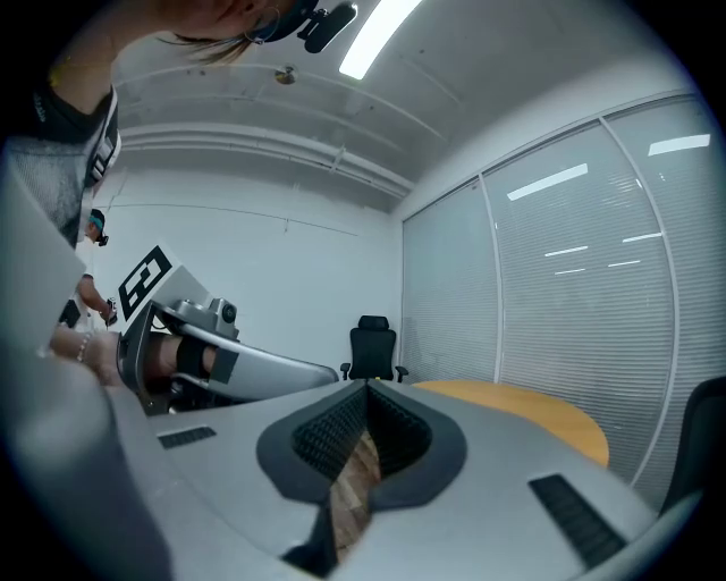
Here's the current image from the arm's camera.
The depth of the spot at (293, 228) is 179cm.
The distance between the lens and the spot at (250, 259) is 158cm.
The spot at (373, 285) is at a depth of 214cm.
A straight line from the spot at (250, 259) to the spot at (290, 201) would be 83cm long.
The scene depth at the spot at (272, 194) is 171cm.
The distance from the camera to the spot at (290, 201) comes out to 180cm.
The spot at (277, 215) appears at a camera distance of 172cm.
